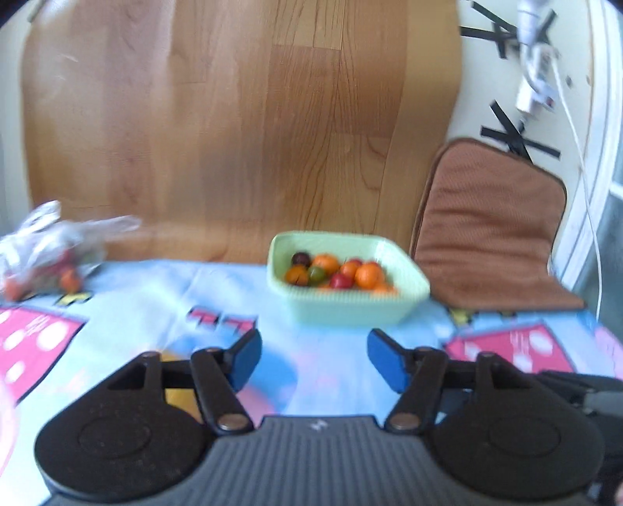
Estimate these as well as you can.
**what depth is the spot at (329, 71) at**
Roughly 31.1 centimeters.

**What is the distance between the camera and the spot at (456, 212)?**
Roughly 43.4 centimeters.

**Depth estimate for the spot at (313, 404), please.**
Roughly 21.3 centimeters.

**From the camera's point of view, is the spot at (124, 428) or the spot at (100, 311) farther away?**
The spot at (100, 311).

**What's the depth to the spot at (490, 307)?**
Roughly 34.5 centimeters.

**Camera-to-spot at (328, 162) range?**
Roughly 39.3 centimeters.

**What's the straight distance from the spot at (329, 71) over to the spot at (456, 212)?**
Roughly 29.3 centimeters.

